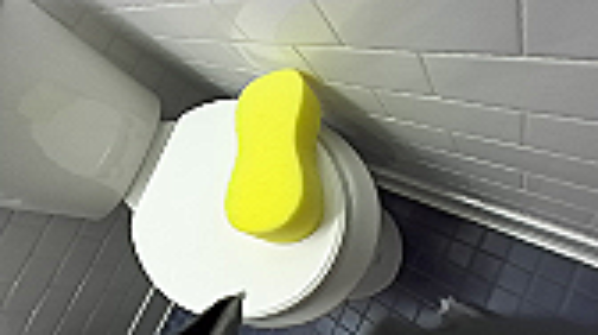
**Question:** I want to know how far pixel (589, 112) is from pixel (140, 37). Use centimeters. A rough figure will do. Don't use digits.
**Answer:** Seventy-six centimetres

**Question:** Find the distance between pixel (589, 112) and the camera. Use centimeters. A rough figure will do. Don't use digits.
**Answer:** Twenty-four centimetres

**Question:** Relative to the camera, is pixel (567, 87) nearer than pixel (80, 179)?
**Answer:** Yes

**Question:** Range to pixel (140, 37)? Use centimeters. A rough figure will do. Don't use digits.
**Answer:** Sixty-eight centimetres

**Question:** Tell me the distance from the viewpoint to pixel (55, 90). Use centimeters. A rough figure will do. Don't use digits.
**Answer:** Fifty-six centimetres

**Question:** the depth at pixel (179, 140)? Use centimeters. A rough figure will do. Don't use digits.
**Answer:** Sixty-three centimetres

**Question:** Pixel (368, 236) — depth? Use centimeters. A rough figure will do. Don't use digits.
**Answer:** Forty centimetres

